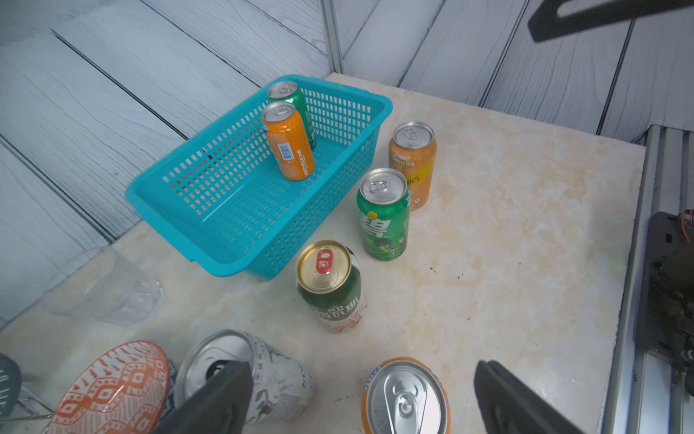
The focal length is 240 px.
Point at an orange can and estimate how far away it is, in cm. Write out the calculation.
Position in the image: (283, 125)
Opposite edges: (270, 146), (306, 134)
Size in the image = √((306 − 270)² + (146 − 134)²) = 38 px
Real size ≈ 6.2 cm
Depth = focal length × real size ÷ size in the image = 240 × 6.2 ÷ 38 = 39.2 cm
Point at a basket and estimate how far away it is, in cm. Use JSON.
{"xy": [215, 196], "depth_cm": 43.1}
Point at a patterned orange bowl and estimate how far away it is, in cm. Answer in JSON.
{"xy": [114, 401], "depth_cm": 26.7}
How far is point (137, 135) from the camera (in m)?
0.42
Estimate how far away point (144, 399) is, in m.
0.27
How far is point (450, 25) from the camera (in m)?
0.51
